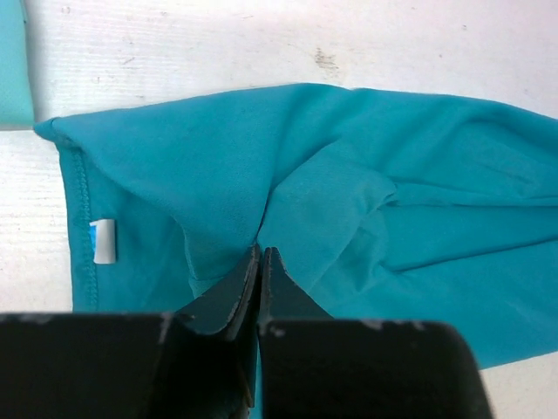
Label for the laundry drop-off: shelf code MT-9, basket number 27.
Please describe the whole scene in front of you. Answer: A teal piece of fabric with loose folds is spread over a pale, slightly marked surface, and a small white and blue tag shows near its stitched edge. Part of a lighter aqua item is visible in the top left corner. My dark gripper reaches in from the bottom of the view.
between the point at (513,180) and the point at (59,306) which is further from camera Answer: the point at (513,180)
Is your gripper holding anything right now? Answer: My gripper's fingers look closed over the teal fabric, but I can't tell whether they are gripping or touching it.
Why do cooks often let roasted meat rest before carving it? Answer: Resting helps the meat keep more of its juices when it is cut.
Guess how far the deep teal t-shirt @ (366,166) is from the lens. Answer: 24.7 cm
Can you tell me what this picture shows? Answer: A rumpled teal piece of fabric lies on a whitish surface, with a dark gripper in front of it and a bit of lighter fabric in the corner.
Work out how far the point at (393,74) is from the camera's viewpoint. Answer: 27.0 cm
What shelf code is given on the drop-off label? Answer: MT-9
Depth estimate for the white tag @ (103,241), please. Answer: 19.9 cm
